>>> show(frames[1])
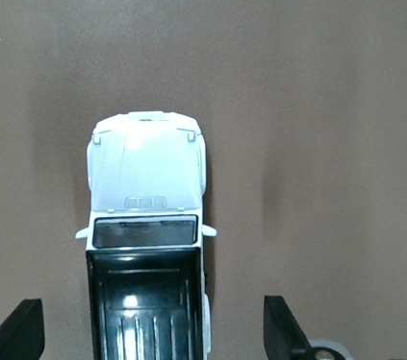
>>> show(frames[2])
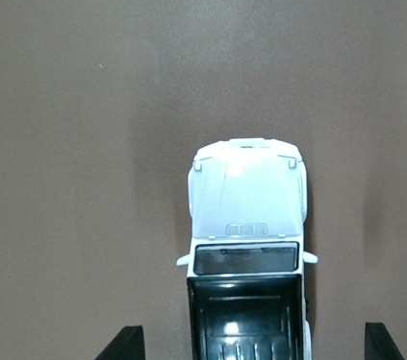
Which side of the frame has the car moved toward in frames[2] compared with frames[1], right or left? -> right
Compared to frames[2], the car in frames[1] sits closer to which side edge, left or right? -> left
